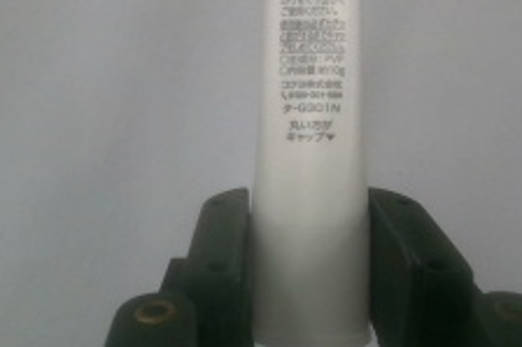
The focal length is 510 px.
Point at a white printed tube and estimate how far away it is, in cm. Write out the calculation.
Position in the image: (311, 192)
Edges: (259, 135), (359, 134)
Span in pixels = √((359 - 259)² + (135 - 134)²) = 100 px
Physical span ≈ 1.9 cm
Distance = focal length × physical span / span in pixels = 510 × 1.9 / 100 = 9.7 cm
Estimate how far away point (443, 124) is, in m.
0.195
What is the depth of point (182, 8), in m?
0.194
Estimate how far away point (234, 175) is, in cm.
18.3
